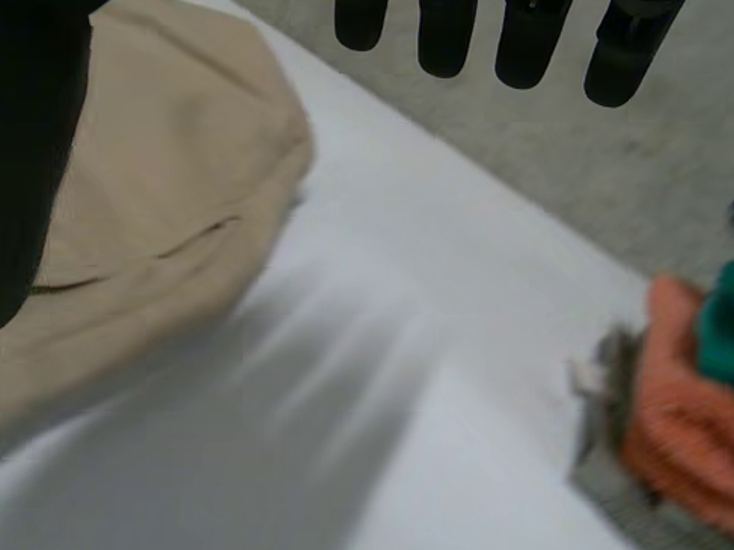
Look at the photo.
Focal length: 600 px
depth reading for the point at (427, 148): 646 millimeters.
the tan garment @ (115, 259) depth (from camera): 245 millimeters.
the point at (350, 464) ↔ the tan garment @ (115, 259) distance: 129 millimeters.
farther from lens, the point at (293, 339) or the point at (350, 464): The point at (293, 339).
viewer distance to the point at (112, 228): 257 millimeters.
the point at (118, 443) distance from viewpoint: 184 millimeters.
